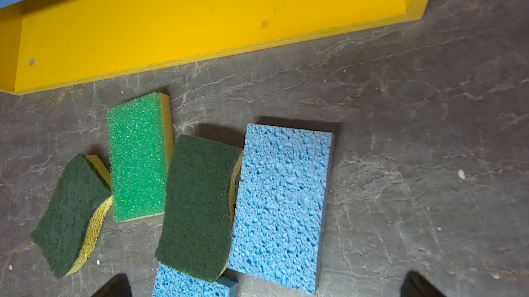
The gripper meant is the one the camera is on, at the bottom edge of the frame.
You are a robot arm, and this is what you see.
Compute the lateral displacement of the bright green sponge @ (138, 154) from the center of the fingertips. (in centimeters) 12.2 cm left
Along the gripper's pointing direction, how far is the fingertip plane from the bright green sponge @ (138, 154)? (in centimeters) 18.2 cm
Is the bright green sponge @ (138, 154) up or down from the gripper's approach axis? down
